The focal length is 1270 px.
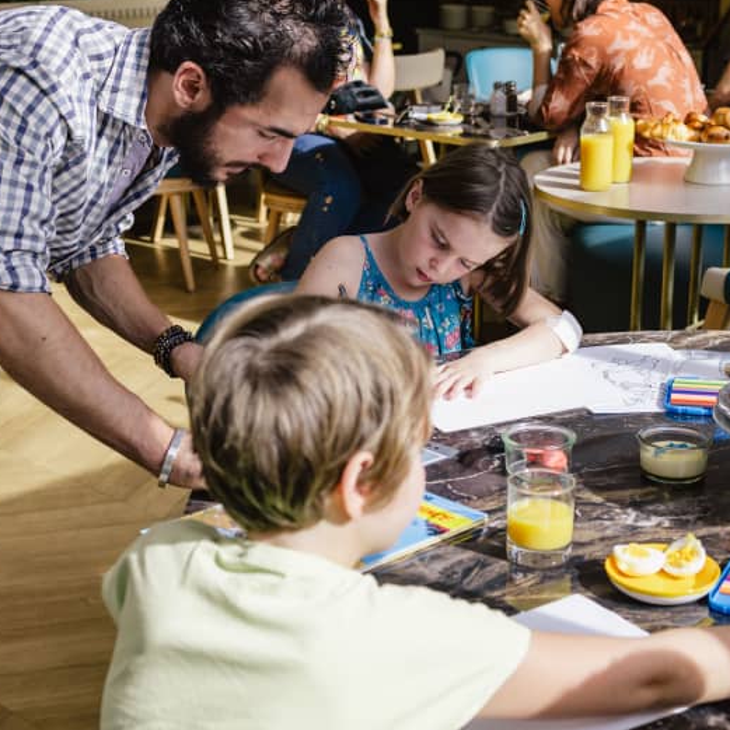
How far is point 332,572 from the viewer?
1.03 m

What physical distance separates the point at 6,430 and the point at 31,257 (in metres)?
2.46

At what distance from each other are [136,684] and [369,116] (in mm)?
4316

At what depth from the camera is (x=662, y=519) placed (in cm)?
149

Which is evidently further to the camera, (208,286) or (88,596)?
(208,286)

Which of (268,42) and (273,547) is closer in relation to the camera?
(273,547)

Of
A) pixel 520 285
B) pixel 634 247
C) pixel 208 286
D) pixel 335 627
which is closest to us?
pixel 335 627

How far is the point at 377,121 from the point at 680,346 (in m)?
3.16

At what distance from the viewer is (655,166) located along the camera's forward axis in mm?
3985

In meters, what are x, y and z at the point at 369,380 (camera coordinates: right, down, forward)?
(0.00, 0.01, 1.01)

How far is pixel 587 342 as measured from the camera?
2207 millimetres

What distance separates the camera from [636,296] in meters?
3.79

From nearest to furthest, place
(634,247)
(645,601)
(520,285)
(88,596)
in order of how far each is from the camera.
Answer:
(645,601), (520,285), (88,596), (634,247)

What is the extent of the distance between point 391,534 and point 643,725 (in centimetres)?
28

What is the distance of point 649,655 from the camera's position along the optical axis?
3.70 ft

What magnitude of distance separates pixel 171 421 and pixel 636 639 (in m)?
2.90

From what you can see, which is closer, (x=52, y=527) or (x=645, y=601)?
(x=645, y=601)

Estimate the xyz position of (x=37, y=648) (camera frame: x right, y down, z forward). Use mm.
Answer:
(-682, 589, 2693)

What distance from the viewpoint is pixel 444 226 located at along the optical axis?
7.32 ft

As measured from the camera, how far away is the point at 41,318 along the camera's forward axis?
1566 millimetres

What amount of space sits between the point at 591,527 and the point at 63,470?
7.87 ft

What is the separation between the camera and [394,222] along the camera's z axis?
3858 mm

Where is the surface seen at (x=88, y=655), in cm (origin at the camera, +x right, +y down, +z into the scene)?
(-57, 60, 266)
